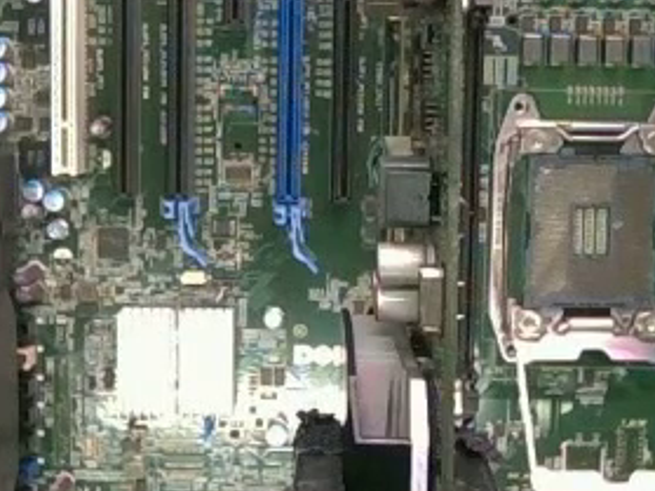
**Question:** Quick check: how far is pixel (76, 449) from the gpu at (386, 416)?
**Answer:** 263 millimeters.

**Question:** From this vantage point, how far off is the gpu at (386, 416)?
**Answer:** 136 millimeters.

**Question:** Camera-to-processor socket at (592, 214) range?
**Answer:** 352 millimeters.

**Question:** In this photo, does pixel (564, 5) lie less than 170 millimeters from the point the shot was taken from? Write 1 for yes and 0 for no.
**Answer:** 0

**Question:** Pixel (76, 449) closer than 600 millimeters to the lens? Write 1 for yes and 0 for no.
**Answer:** 1

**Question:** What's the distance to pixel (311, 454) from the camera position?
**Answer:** 140 millimeters.

